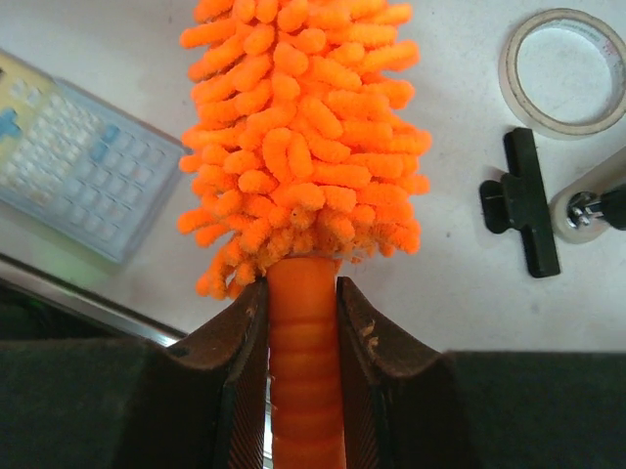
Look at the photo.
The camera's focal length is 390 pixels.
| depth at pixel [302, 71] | 128 millimeters |
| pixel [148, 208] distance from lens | 233 millimeters |
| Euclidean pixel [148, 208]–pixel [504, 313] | 234 millimeters |
